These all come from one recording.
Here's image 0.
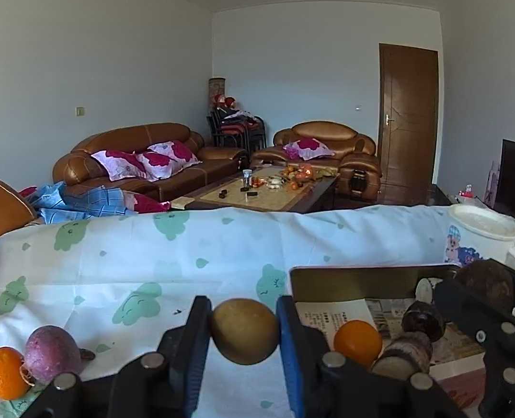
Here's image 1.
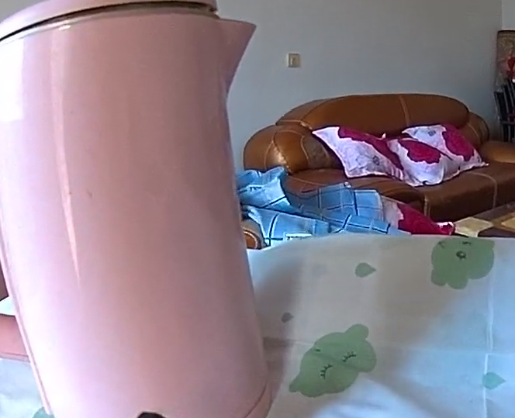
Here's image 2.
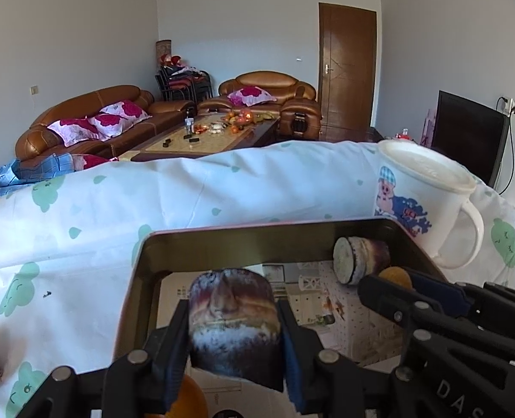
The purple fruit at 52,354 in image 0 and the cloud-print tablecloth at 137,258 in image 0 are 0.16 metres apart.
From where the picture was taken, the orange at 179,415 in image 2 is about 0.08 metres away.
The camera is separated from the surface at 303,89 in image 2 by 3.38 metres.
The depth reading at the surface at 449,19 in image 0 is 2.68 metres.
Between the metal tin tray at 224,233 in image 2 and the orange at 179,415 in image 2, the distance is 0.12 metres.
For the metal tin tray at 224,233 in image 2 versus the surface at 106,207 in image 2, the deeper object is the surface at 106,207 in image 2.
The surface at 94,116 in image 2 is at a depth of 2.21 metres.
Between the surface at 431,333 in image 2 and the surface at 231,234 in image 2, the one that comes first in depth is the surface at 431,333 in image 2.
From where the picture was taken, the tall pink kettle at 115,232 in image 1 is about 0.19 metres away.
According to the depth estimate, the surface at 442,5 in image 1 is 3.51 metres from the camera.
